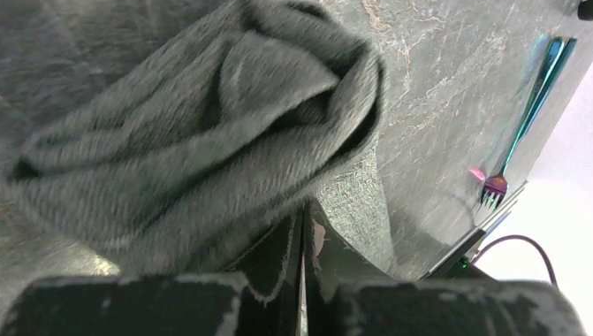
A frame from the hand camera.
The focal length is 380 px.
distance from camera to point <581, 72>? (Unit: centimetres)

Approximately 52.4 cm.

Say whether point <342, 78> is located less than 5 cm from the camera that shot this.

No.

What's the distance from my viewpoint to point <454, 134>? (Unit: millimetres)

About 266 mm.

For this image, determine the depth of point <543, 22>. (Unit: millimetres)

It's roughly 283 mm from the lens.

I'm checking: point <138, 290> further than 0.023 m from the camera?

Yes.

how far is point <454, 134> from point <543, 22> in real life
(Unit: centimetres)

They're about 11.9 cm apart.

